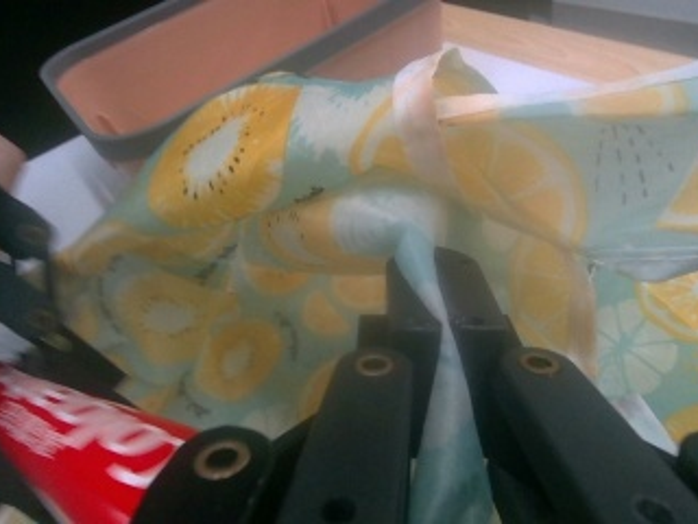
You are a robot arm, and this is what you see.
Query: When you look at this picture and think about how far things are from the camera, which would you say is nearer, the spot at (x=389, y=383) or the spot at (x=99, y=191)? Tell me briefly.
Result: The spot at (x=389, y=383), I think.
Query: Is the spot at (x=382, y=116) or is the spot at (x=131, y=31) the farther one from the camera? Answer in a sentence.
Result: The spot at (x=131, y=31) sits farther back.
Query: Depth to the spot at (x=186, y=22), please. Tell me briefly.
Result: 42.7 cm.
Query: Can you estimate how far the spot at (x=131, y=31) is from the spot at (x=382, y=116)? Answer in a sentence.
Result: They're about 39.2 cm apart.
